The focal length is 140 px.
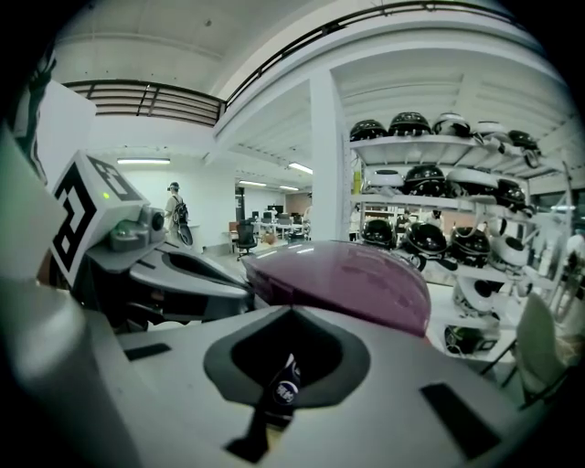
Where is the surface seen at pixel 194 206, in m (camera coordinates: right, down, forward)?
(-2.698, -0.809, 3.262)

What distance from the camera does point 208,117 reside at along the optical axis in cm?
212.3

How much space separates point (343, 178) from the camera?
0.99m

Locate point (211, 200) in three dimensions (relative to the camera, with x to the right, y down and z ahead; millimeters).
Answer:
(-2366, -1020, 3611)

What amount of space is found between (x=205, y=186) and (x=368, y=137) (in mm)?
4046

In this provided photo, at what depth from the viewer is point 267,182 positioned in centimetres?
528.0

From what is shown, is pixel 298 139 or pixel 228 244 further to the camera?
pixel 228 244

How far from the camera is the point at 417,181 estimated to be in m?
0.70

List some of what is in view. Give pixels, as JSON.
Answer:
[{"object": "lid", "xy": [352, 275]}]

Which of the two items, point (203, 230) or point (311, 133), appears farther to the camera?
point (203, 230)

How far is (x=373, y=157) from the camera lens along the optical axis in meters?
1.09

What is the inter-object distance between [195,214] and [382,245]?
164.58 inches

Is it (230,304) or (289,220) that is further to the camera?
(289,220)

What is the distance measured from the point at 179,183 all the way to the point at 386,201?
426.7 cm

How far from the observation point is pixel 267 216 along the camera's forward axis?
6.14 meters

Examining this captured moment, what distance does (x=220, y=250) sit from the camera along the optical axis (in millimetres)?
3969

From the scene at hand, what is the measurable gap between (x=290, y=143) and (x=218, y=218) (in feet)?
9.40

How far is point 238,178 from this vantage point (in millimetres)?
4747
